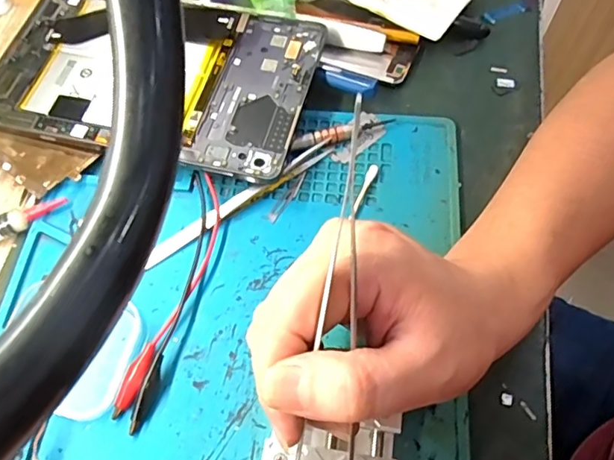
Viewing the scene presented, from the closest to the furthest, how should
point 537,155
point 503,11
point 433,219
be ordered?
point 537,155
point 433,219
point 503,11

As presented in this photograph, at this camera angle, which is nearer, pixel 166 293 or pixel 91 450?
pixel 91 450

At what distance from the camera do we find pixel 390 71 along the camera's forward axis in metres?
0.360

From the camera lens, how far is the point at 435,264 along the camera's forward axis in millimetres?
194

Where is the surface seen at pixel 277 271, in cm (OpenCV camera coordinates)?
(-1.7, 2.3, 29.3)

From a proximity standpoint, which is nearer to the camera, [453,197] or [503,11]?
[453,197]

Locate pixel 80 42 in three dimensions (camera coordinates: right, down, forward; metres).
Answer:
(-0.155, -0.127, 0.358)

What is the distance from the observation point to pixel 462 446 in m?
0.247

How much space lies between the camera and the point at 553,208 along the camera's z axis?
0.249 meters

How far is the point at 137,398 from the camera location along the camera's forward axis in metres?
0.253

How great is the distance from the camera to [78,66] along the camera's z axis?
1.130 feet

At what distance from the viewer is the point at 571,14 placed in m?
1.399

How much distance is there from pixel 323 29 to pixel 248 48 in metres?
0.051

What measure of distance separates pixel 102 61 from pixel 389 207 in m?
0.209

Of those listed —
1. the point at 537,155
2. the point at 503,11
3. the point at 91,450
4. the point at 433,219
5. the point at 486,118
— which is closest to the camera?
the point at 91,450

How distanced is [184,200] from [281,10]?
0.154 m

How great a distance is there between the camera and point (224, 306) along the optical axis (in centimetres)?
28.3

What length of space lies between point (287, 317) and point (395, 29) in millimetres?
261

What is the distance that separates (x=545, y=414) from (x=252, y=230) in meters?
0.180

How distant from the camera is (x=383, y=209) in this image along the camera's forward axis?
12.26 inches

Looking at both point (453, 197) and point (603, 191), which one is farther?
point (453, 197)

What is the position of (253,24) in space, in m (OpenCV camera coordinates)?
(-0.037, -0.140, 0.364)

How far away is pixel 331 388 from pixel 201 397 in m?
0.119
